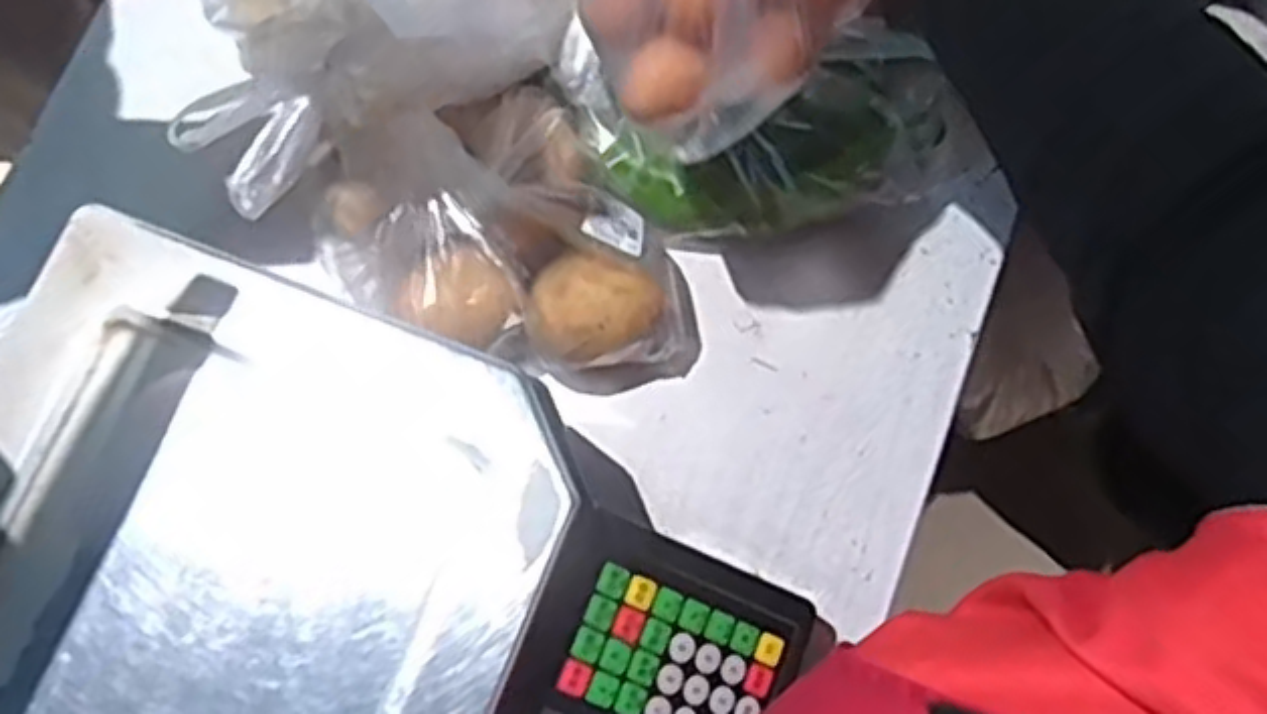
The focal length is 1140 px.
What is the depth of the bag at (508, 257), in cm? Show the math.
Edges: (337, 267), (681, 269)
Actual span ≈ 20.8 cm
Apparent span = sqrt((681 - 337)^2 + (269 - 267)^2) = 344 px
Distance = focal length * actual span / apparent span = 1140 * 20.8 / 344 = 68.9 cm
